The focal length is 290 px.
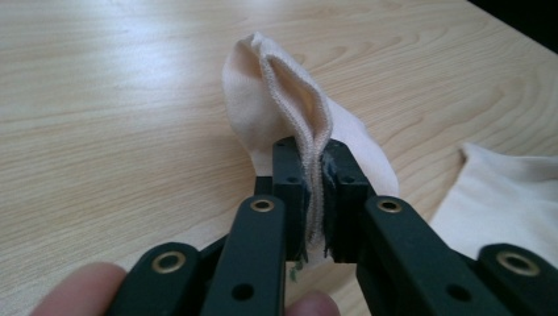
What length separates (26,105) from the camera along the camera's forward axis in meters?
0.143

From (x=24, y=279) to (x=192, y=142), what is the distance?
8.5cm

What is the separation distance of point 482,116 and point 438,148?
0.078 meters

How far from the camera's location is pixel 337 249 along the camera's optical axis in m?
0.084

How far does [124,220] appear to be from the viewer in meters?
0.120

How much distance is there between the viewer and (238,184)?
0.472 ft

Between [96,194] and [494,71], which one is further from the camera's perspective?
[494,71]

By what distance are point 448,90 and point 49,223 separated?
0.966 feet

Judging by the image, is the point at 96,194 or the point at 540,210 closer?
the point at 96,194

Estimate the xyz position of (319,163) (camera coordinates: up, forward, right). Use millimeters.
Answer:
(-2, 94, 13)

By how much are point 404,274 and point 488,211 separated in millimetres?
153

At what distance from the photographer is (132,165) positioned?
5.37 inches

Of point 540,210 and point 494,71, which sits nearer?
point 540,210

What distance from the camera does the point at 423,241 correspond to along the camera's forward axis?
60mm

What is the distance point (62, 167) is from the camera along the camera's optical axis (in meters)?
0.128

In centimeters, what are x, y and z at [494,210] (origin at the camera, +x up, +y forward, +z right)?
(-3.1, 16.9, 12.8)

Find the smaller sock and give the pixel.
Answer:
(263, 92)

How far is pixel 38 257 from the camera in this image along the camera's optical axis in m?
0.105
